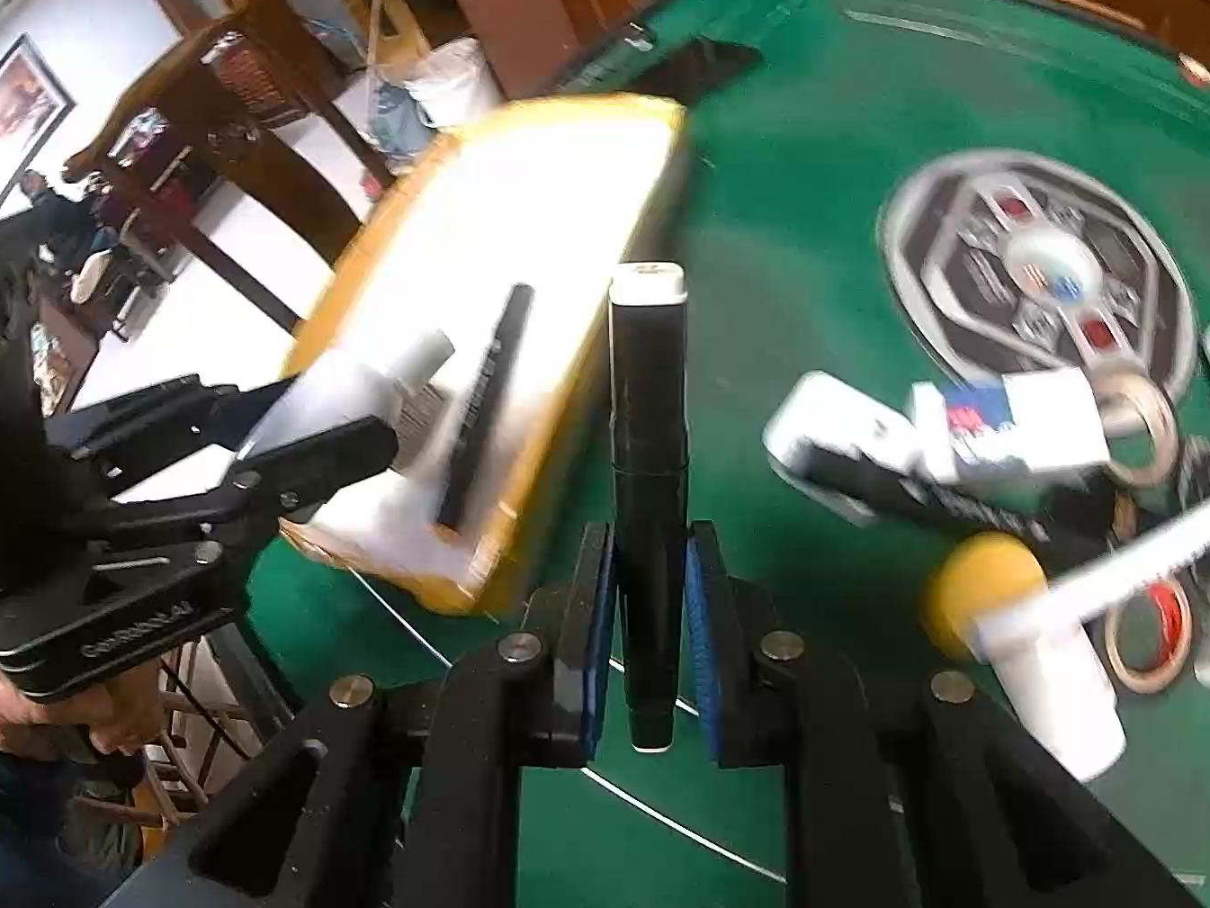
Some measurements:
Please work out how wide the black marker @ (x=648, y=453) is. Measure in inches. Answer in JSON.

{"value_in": 0.5}

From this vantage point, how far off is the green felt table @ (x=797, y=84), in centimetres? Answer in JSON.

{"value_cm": 35.5}

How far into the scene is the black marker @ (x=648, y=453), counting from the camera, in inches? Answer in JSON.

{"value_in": 3.8}

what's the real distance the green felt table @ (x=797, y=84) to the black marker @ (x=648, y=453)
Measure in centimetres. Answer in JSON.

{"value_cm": 36.8}

